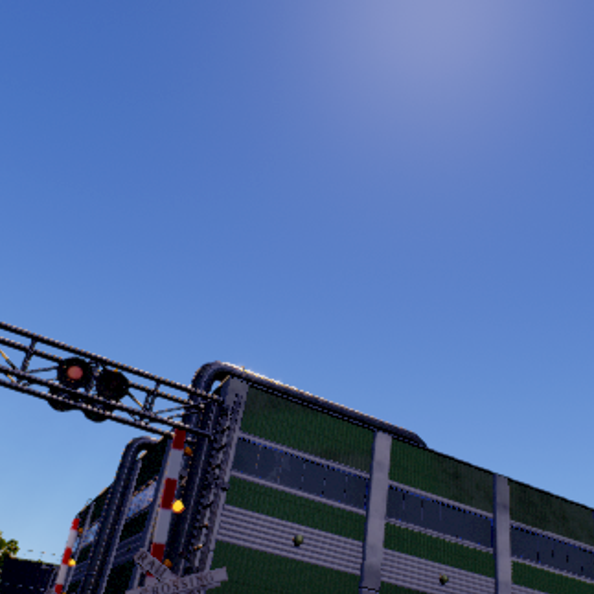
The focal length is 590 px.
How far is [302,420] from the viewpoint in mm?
27336

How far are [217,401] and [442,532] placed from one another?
19307mm

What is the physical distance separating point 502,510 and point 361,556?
9.53 m

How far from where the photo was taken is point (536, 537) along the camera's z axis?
30938 millimetres

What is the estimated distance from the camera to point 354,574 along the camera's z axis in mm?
24825

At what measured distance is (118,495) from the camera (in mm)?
35310

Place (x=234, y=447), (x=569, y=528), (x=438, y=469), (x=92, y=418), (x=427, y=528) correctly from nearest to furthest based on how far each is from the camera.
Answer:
1. (x=92, y=418)
2. (x=234, y=447)
3. (x=427, y=528)
4. (x=438, y=469)
5. (x=569, y=528)

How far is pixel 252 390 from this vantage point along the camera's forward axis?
88.0 feet

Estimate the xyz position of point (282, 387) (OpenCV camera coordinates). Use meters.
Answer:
(-0.69, 4.84, 28.52)

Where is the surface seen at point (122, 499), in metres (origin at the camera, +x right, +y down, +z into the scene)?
(-10.79, 13.02, 35.40)

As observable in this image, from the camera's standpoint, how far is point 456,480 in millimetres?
30030

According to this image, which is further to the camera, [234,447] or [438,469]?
[438,469]

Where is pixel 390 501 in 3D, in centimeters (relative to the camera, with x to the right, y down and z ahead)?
(461, 1035, 2767)

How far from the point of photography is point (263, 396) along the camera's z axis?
26962 millimetres

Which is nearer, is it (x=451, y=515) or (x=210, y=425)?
(x=210, y=425)

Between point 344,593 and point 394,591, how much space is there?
106 inches

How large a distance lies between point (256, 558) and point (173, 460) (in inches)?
539

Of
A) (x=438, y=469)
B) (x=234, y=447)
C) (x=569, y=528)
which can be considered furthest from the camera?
(x=569, y=528)

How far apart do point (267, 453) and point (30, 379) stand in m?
15.3

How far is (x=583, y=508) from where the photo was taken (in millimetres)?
33583

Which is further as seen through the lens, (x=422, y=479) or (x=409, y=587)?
(x=422, y=479)

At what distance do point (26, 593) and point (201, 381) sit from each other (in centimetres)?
5890

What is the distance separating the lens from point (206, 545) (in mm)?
12205
